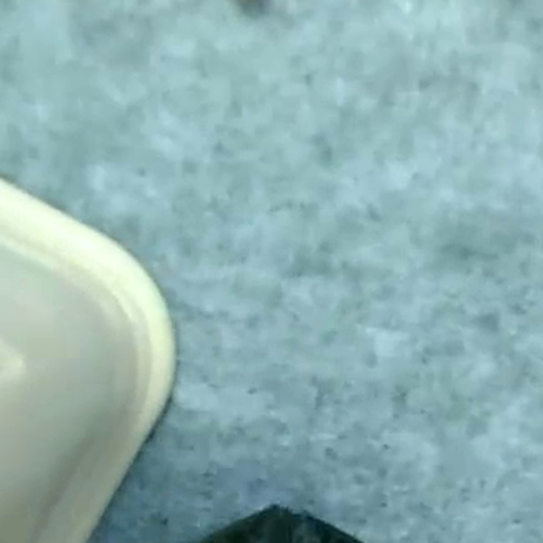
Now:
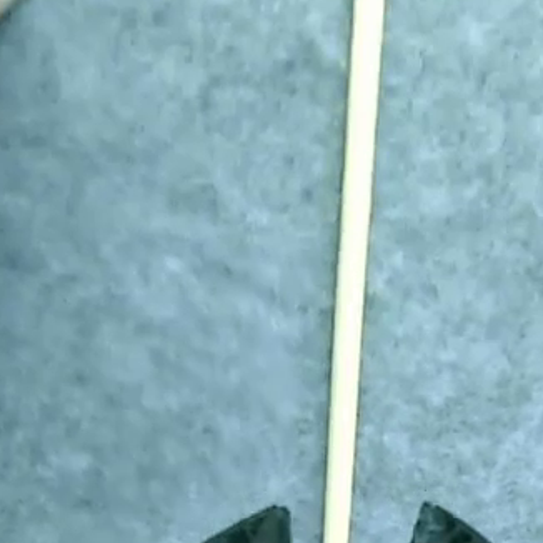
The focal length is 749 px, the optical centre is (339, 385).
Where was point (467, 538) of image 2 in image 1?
on the gripper
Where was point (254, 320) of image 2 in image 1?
out of view
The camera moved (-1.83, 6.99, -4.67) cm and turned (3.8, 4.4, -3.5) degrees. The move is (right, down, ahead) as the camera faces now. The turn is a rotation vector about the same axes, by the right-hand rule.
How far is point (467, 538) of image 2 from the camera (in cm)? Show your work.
Same point in image 1: it moves with the camera, so can't triangulate
Depth ≈ 11.9 cm
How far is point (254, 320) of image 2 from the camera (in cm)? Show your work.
Same point in image 1: out of view, so can't triangulate
Depth ≈ 15.8 cm
